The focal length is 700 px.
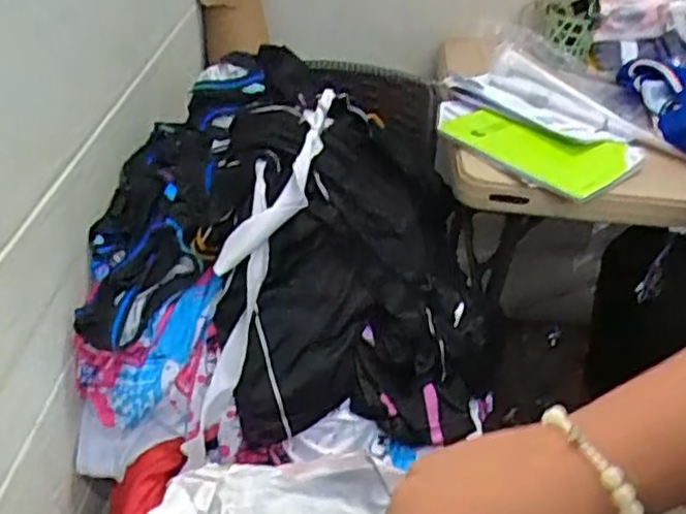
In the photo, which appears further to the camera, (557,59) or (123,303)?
(557,59)

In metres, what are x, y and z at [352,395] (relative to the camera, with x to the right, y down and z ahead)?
(0.012, 0.166, 0.835)

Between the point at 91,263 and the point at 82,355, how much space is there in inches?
4.37

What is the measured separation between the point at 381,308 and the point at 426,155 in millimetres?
290

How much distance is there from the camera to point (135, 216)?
85.7 centimetres

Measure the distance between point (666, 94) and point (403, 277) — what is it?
0.611m

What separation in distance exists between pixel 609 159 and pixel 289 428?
0.591 meters

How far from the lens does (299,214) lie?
0.795 meters

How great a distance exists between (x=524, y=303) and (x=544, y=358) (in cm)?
15.3

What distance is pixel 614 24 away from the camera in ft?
4.181

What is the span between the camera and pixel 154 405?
799 mm

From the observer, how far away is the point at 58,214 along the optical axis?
28.88 inches

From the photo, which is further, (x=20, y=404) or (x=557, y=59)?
(x=557, y=59)

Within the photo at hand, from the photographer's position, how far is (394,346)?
86.1 cm

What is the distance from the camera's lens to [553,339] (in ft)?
5.712

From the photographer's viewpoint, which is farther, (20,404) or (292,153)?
(292,153)

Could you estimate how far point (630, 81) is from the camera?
1.198 m

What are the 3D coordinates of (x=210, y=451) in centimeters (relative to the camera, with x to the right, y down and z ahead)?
(-15.1, 22.1, 79.5)

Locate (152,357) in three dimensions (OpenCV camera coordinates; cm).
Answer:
(-22.2, 11.7, 81.3)

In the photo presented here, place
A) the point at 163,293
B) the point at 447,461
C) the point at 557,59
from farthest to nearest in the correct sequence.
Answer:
the point at 557,59, the point at 163,293, the point at 447,461

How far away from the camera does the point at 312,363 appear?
809mm

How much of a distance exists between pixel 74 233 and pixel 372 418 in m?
0.408

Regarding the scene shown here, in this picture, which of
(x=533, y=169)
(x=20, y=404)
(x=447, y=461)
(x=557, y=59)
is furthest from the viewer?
(x=557, y=59)
